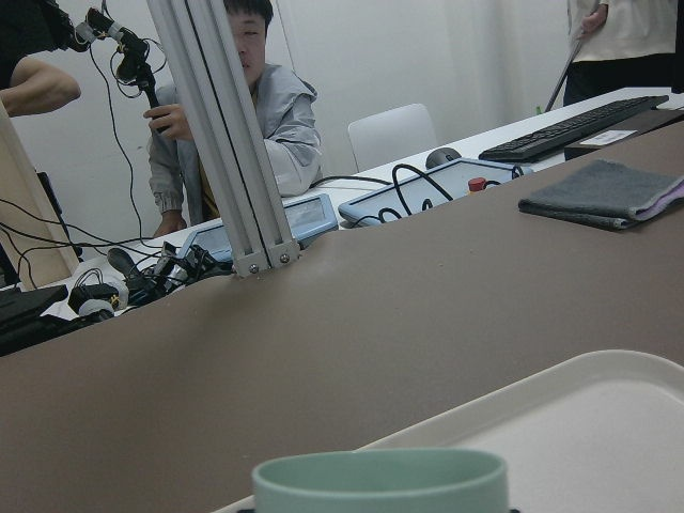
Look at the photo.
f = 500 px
how far between the surface at (x=642, y=475) and the surface at (x=372, y=62)
A: 244.2 cm B: 411.4 cm
=> A
Please tell me the depth of the surface at (x=151, y=461) as seen from the camera.
A: 14.7 cm B: 58.7 cm C: 117.1 cm D: 29.4 cm
=> D
Estimate depth: the surface at (x=400, y=292).
A: 25.0 cm B: 41.5 cm
=> B
What's the range from the camera to the surface at (x=372, y=62)?
A: 512.4 cm B: 241.4 cm C: 113.8 cm
=> B
Distance from the surface at (x=161, y=451) to the surface at (x=157, y=125)?
A: 51.2 cm B: 224.4 cm C: 107.2 cm D: 469.9 cm
=> C
How far do you reckon the surface at (x=421, y=445) is from the surface at (x=151, y=461)?
A: 16.1 cm B: 23.7 cm C: 11.0 cm
=> A
Find the depth of the surface at (x=161, y=451).
A: 14.0 cm B: 30.0 cm C: 64.0 cm
=> B
